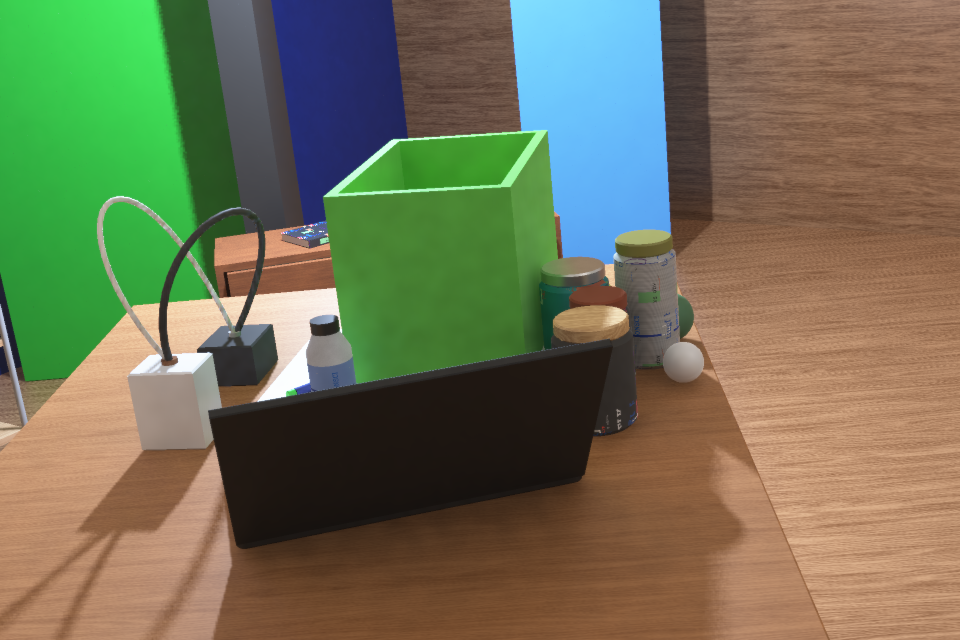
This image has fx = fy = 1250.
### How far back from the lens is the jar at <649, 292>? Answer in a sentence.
The scene depth at the jar at <649, 292> is 1.32 m.

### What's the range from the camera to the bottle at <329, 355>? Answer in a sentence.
The bottle at <329, 355> has a depth from the camera of 1.27 m.

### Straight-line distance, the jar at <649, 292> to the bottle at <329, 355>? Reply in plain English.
Straight-line distance, the jar at <649, 292> to the bottle at <329, 355>: 0.34 m.

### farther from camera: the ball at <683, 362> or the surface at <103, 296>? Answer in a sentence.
Of the ball at <683, 362> and the surface at <103, 296>, the camera is farther from the surface at <103, 296>.

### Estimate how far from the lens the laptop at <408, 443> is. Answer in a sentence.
The laptop at <408, 443> has a depth from the camera of 1.00 m.

